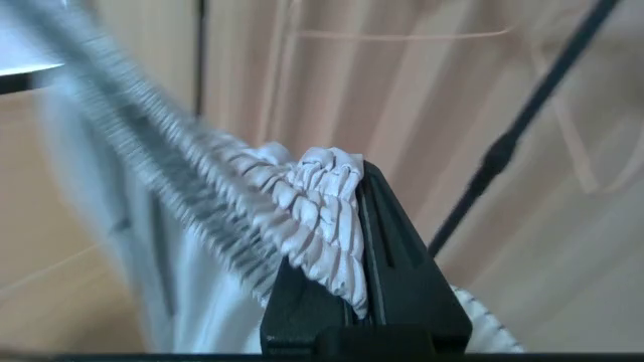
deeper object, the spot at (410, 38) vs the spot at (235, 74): The spot at (235, 74)
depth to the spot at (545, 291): 766 mm
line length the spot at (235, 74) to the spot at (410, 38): 507 mm
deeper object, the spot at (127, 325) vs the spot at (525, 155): The spot at (127, 325)
